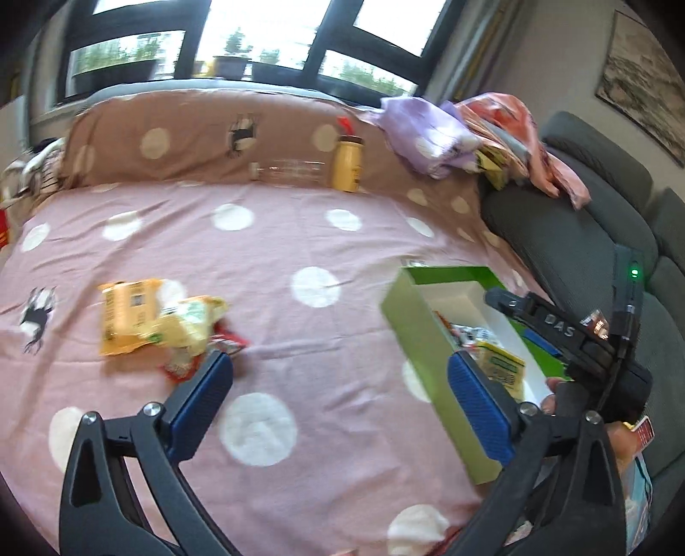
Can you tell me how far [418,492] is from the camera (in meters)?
0.18

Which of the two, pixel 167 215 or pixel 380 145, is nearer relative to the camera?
pixel 167 215

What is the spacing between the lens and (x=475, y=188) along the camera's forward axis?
31.05 inches

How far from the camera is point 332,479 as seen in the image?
17.7 centimetres

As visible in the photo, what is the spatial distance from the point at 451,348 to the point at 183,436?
23.6 cm

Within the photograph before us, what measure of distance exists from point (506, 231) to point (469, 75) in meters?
0.90

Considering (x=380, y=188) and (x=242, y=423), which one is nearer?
(x=242, y=423)

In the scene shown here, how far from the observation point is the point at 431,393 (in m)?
0.26

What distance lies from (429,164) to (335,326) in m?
0.50

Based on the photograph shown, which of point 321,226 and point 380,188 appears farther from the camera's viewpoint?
point 380,188

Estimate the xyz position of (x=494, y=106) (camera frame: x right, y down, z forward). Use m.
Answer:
(0.510, -0.586, 0.632)

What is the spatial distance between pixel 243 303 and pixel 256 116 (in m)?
0.43

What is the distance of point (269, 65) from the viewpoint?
2.868 ft

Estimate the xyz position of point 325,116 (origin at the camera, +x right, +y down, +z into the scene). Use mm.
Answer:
(-43, -388, 535)

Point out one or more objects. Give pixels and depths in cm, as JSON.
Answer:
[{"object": "yellow bottle", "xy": [348, 165], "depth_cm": 56.9}, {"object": "pink dotted bedspread", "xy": [266, 240], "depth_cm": 37.6}, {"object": "green box", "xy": [422, 338], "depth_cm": 27.5}, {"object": "orange-yellow packet", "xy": [126, 314], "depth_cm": 19.2}, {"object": "red packet", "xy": [225, 342], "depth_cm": 22.1}]

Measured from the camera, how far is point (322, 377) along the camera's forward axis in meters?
0.25

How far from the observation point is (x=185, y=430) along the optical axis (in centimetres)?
6.3

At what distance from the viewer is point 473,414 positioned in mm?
81
